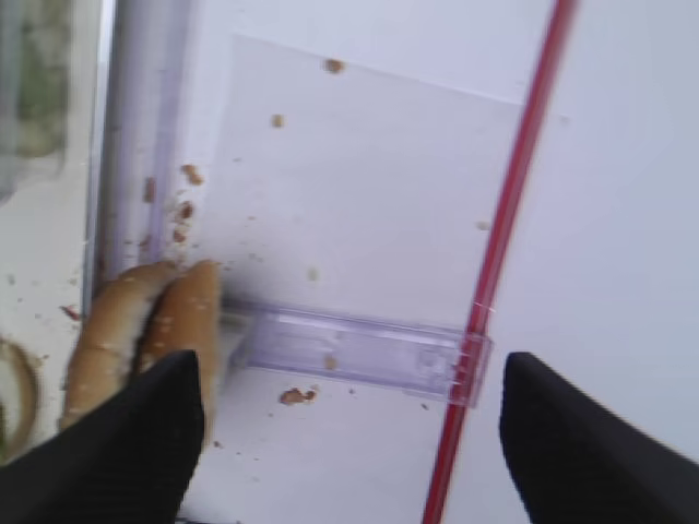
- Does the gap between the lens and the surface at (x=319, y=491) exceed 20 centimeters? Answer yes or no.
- Yes.
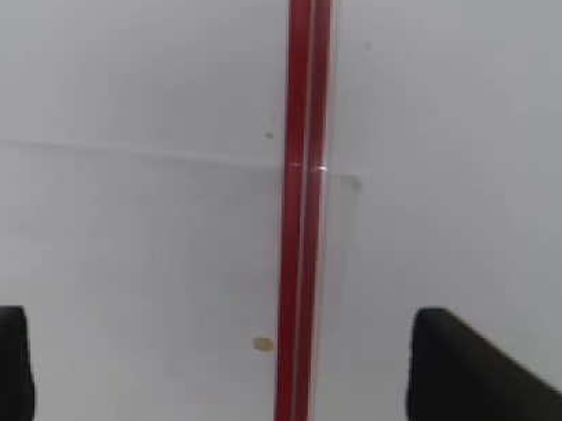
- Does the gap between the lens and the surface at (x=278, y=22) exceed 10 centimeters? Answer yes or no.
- Yes.
